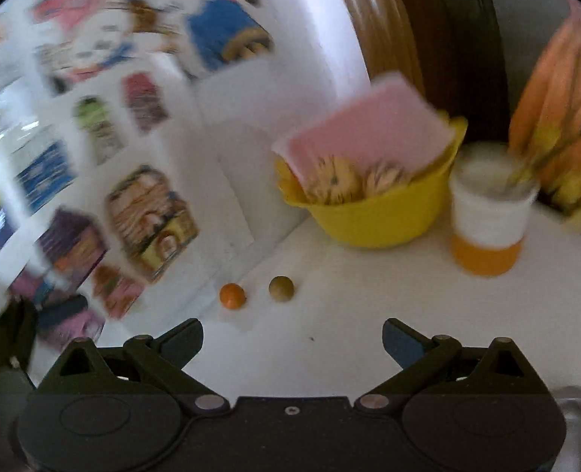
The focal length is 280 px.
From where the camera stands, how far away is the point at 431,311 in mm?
253

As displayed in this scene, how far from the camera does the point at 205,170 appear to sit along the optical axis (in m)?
0.306

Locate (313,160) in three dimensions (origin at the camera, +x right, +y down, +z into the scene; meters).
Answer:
(0.023, -0.078, 0.282)

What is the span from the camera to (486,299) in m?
0.235

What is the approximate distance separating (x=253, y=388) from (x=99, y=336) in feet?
0.586

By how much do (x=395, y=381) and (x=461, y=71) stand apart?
0.540 meters

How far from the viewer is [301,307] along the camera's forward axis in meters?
0.316

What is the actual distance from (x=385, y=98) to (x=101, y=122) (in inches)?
11.93

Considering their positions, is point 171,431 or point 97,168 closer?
point 171,431

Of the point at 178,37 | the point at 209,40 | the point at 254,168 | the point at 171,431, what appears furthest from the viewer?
the point at 254,168

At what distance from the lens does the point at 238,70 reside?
0.296m

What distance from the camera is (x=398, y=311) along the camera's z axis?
0.877ft

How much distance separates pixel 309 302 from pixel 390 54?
1.173 ft

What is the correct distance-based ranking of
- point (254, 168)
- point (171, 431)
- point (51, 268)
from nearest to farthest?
point (171, 431), point (51, 268), point (254, 168)

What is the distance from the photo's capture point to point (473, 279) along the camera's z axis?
26.0cm

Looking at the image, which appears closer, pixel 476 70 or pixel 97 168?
pixel 97 168

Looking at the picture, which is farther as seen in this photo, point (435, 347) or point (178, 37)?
point (178, 37)

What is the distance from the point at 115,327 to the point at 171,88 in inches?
10.40

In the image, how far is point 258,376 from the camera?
26.1 cm

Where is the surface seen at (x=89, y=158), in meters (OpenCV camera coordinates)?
(-0.192, -0.077, 0.211)

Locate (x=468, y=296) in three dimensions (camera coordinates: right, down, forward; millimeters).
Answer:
(188, 61, 247)

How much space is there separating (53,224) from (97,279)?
0.242 feet

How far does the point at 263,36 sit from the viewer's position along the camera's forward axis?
300 millimetres
